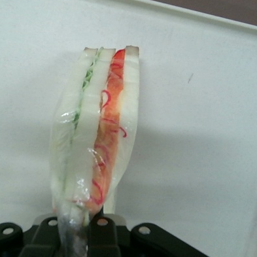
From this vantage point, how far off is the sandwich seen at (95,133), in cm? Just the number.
13.4
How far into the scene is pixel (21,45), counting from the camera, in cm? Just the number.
21.4
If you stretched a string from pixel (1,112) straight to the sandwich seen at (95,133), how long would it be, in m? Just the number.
0.132
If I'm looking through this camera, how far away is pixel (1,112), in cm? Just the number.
22.1
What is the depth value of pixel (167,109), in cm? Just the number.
24.4
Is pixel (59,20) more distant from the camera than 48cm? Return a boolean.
False
